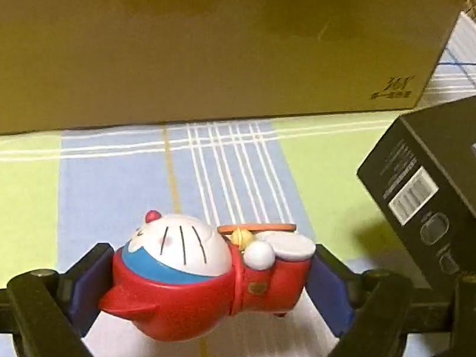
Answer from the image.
How long does the red-and-white round cartoon toy measure from end to end?
A) 0.084m B) 0.118m C) 0.059m

C)

What width must the gripper clear to close on the red-and-white round cartoon toy?
A) 0.075m B) 0.035m

B)

depth from camera for the shaver box at pixel (453, 179)
A) 0.074m B) 0.324m C) 0.680m D) 0.154m

D)

distance from the shaver box at pixel (453, 179) to the red-and-white round cartoon toy at pixel (181, 276)?
A) 0.109m B) 0.045m C) 0.070m D) 0.029m

A)

